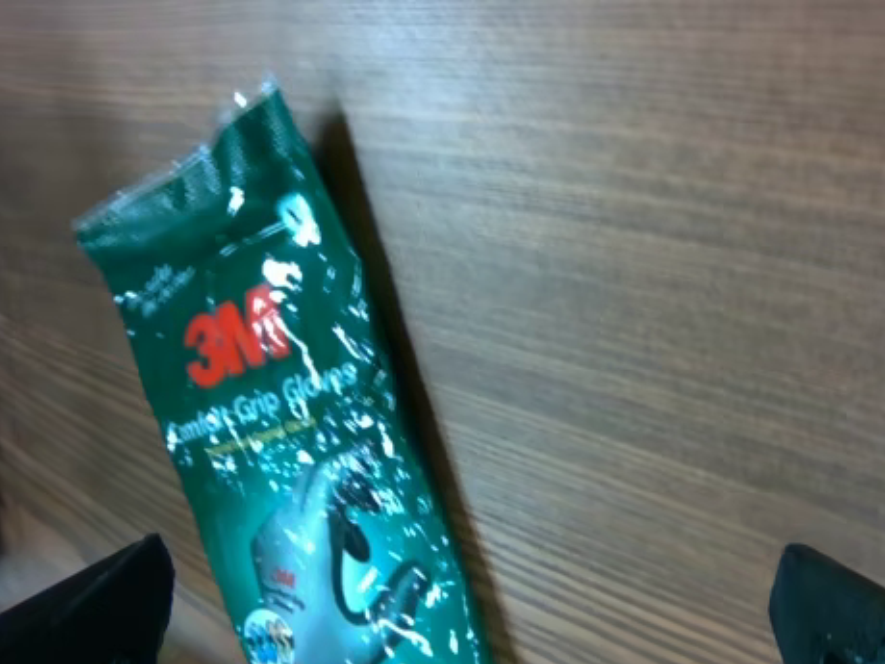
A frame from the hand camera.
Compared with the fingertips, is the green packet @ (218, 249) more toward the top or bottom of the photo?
Top
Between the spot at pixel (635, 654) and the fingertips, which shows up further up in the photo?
The fingertips
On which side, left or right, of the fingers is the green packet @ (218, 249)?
Left
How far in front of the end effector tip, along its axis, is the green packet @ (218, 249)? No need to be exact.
0.17 m
